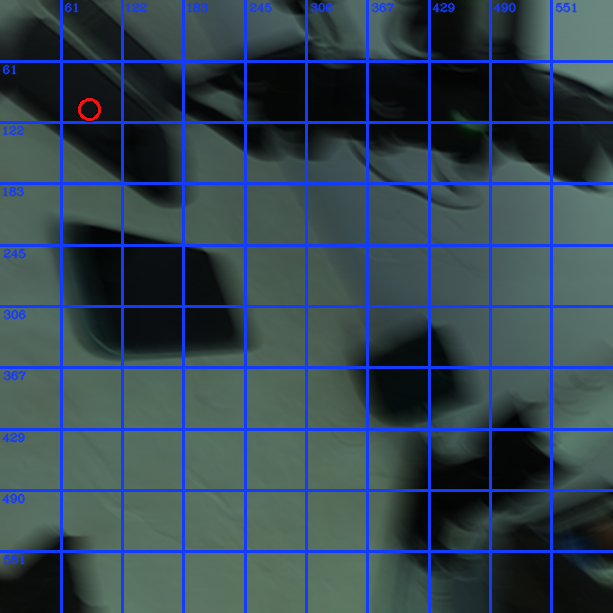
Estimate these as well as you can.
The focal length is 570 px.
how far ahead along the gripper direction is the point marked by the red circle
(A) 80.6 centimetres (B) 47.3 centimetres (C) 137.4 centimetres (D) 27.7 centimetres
(D) 27.7 centimetres

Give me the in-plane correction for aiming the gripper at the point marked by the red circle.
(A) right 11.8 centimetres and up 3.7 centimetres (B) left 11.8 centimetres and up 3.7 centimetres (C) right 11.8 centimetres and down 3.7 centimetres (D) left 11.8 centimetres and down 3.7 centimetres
(B) left 11.8 centimetres and up 3.7 centimetres

